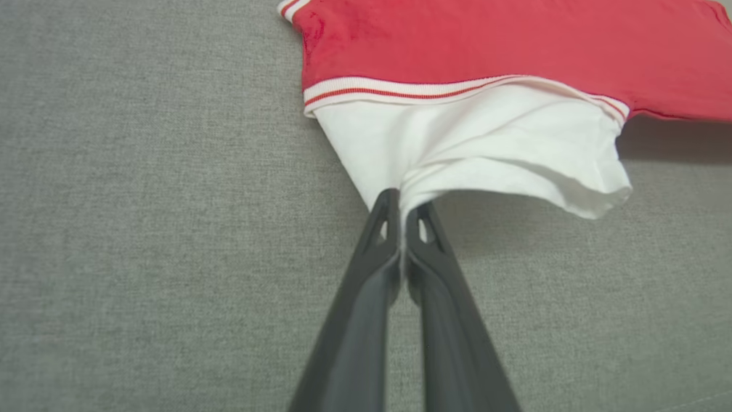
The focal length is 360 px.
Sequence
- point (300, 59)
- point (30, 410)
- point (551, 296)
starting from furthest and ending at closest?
point (300, 59), point (551, 296), point (30, 410)

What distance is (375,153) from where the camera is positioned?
163 mm

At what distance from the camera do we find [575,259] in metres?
0.18

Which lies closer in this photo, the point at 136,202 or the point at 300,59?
the point at 136,202

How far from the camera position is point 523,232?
18.4cm

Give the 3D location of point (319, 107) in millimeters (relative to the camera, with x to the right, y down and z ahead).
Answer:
(-24, -51, 183)

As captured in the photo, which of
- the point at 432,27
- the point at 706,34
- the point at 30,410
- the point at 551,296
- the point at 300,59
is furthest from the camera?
the point at 706,34

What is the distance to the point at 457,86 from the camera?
0.20 m

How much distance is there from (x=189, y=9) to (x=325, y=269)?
17.9cm

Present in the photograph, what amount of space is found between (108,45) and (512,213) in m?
0.24

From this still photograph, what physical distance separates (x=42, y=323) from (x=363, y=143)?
0.484ft

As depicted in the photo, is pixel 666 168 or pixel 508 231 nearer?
pixel 508 231

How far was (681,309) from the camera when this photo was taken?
18.7 centimetres

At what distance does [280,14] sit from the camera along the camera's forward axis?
0.22m

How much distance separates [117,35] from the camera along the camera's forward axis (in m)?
0.19

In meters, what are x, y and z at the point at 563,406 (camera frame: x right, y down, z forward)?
(0.092, 0.093, 0.163)

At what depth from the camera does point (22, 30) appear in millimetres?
187

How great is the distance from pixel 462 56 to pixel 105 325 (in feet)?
0.76

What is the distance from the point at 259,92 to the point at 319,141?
0.04 metres

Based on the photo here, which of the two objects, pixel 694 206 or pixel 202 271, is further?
pixel 694 206

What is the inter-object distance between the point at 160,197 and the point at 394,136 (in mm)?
110

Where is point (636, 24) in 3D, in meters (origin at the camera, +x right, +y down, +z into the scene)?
(0.238, -0.159, 0.277)

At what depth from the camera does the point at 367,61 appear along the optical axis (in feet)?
0.66
